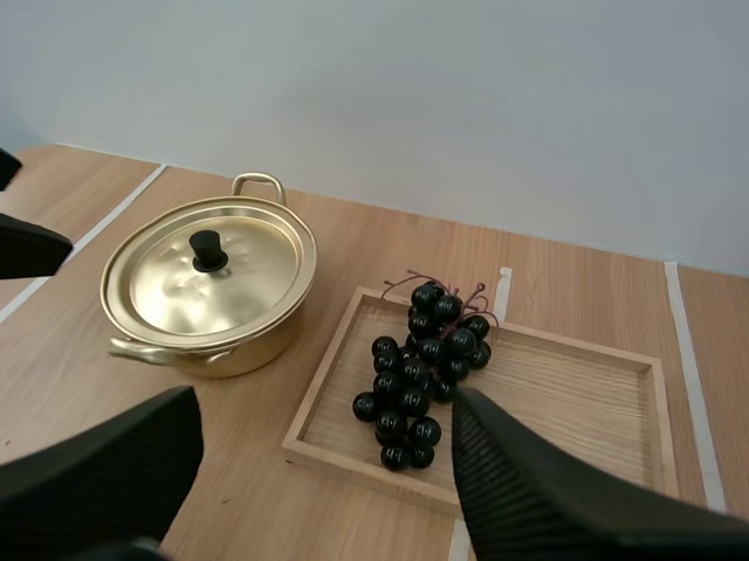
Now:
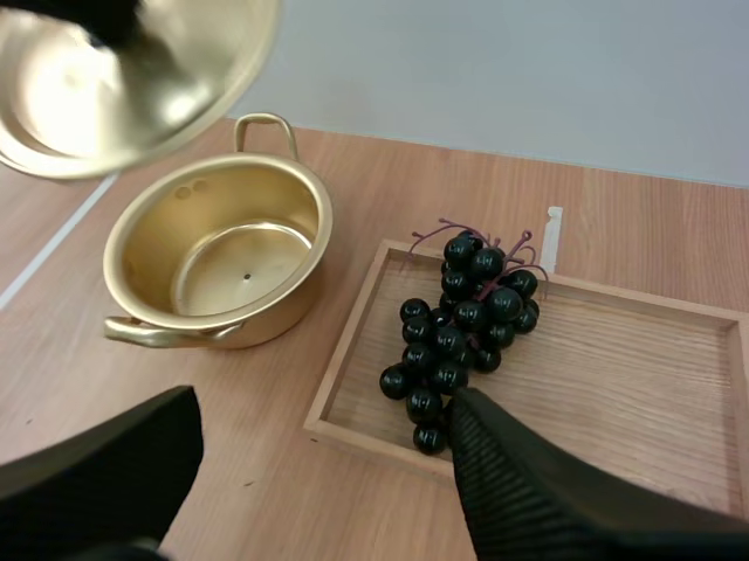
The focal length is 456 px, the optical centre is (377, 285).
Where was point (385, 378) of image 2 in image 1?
[358, 402]
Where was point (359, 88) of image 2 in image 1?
[342, 158]
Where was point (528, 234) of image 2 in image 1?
[482, 285]
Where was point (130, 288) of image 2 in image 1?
[127, 311]
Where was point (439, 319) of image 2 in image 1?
[405, 355]
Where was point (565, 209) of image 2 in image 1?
[514, 270]
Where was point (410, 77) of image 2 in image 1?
[385, 152]
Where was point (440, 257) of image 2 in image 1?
[407, 303]
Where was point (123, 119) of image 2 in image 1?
moved
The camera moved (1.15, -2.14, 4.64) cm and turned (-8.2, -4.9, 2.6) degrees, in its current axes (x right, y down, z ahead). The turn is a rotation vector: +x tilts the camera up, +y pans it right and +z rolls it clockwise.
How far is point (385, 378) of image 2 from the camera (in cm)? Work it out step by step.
Match in image 1: (358, 402)
Lens distortion: small
Corrected for the turn = (358, 402) rotated by (8.2, 4.9, -2.6) degrees = (401, 334)
Parallax in y = 334 - 378 = -44 px
Pixels from centre = 334 - 285 = 49 px
Depth = (focal length × move down - pixels from centre × move ahead) / parallax = (456 × (-2.14) - 49 × 4.64) / (-44) = (-975.84 - 227.36) / (-44) = -1203.2 / (-44) = 27.3 cm
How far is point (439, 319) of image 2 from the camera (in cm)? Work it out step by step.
Match in image 1: (405, 355)
Lens distortion: small
Corrected for the turn = (405, 355) rotated by (8.2, 4.9, -2.6) degrees = (446, 287)
Parallax in y = 287 - 319 = -32 px
Pixels from centre = 287 - 285 = 2 px
Depth = (focal length × move down - pixels from centre × move ahead) / parallax = (456 × (-2.14) - 2 × 4.64) / (-32) = (-975.84 - 9.28) / (-32) = -985.12 / (-32) = 30.8 cm
